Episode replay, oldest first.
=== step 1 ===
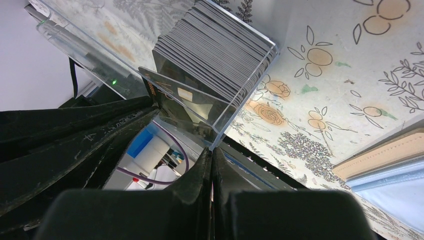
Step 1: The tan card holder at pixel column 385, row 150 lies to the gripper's right.
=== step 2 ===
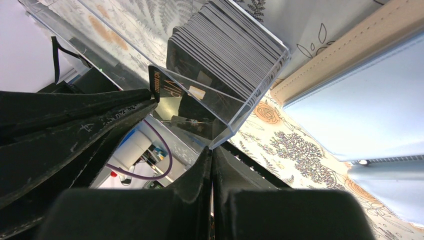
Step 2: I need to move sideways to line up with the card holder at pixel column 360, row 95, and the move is 7.3 cm right.
